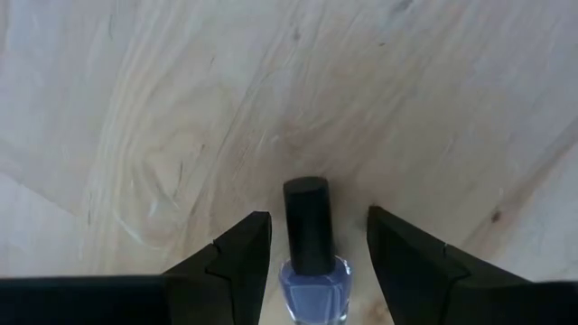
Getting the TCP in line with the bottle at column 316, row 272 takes 0.1 cm to the left and 1.8 cm down.
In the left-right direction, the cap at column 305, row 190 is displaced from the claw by 0.5 cm to the left.
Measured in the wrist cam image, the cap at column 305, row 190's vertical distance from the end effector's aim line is 1.4 cm up.
